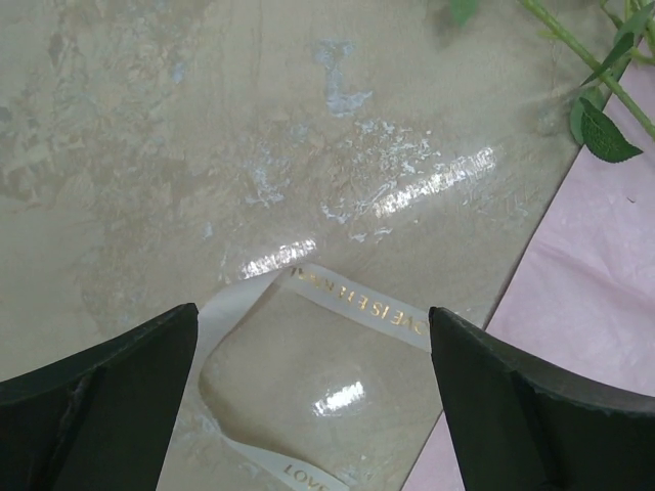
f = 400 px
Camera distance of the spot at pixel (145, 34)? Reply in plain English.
Roughly 291 mm.
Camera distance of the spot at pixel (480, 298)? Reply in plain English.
Roughly 274 mm.
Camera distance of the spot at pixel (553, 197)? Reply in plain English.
Roughly 270 mm.
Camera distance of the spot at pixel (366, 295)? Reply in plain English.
Roughly 280 mm.
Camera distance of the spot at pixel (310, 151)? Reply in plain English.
Roughly 282 mm.
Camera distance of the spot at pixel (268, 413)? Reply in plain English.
Roughly 285 mm.
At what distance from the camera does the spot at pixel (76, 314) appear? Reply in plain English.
296 mm from the camera.
